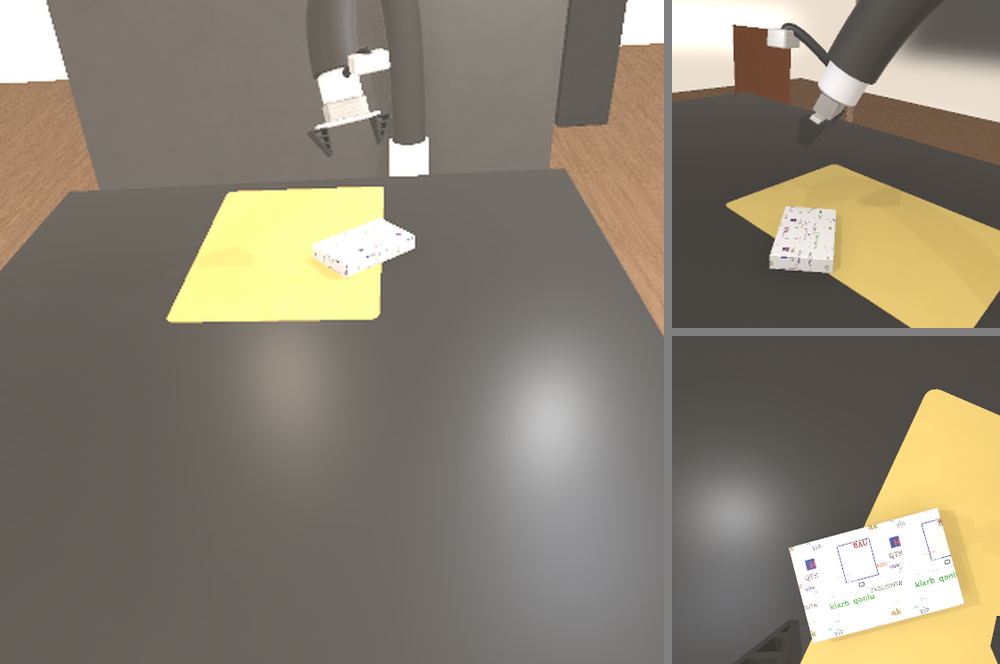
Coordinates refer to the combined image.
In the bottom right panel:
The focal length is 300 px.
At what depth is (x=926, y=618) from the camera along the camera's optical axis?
0.952ft

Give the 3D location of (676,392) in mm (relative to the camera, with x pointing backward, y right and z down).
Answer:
(-347, -173, -117)

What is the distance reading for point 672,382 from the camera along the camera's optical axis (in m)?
0.348

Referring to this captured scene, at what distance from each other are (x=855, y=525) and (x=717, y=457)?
6.55 inches

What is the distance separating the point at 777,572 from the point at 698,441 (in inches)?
6.55

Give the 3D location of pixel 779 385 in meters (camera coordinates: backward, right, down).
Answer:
(-0.334, -0.060, -0.123)

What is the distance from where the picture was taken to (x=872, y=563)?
27.7cm

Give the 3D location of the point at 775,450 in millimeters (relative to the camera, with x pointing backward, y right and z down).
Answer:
(-327, -64, -53)

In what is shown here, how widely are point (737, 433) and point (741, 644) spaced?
22.5 cm

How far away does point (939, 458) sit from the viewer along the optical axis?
1.002ft

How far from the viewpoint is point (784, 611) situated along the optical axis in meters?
0.309

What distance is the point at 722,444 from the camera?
0.335 m

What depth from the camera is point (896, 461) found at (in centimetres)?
31.0

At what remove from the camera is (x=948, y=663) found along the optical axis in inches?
11.15

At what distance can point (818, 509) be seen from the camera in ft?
1.036
